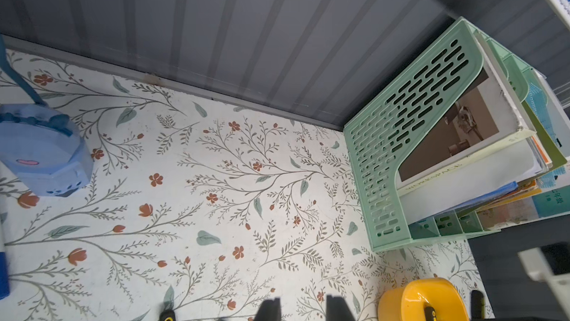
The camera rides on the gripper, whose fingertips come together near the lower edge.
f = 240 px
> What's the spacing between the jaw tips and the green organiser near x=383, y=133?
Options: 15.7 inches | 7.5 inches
15.7 inches
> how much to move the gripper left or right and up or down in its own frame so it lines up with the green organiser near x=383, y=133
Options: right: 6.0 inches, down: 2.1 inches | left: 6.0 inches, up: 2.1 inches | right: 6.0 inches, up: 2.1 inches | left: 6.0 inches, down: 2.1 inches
right: 6.0 inches, down: 2.1 inches
